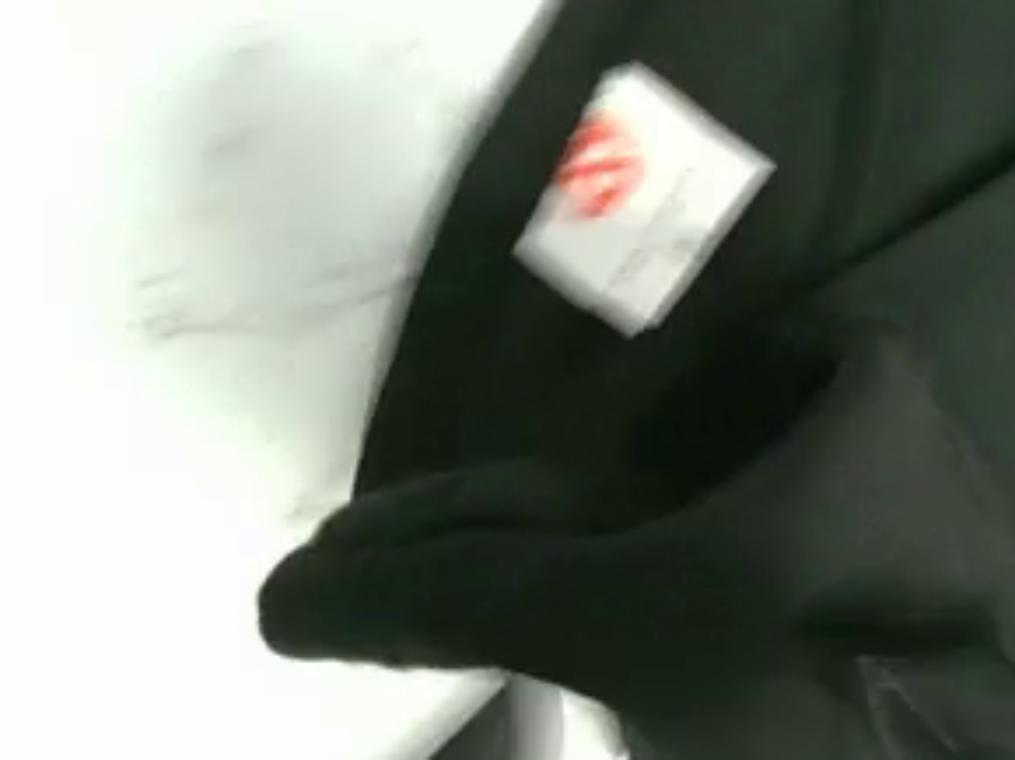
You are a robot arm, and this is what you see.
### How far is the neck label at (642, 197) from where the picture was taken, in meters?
0.209 m

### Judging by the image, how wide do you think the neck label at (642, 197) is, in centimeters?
2.7 cm

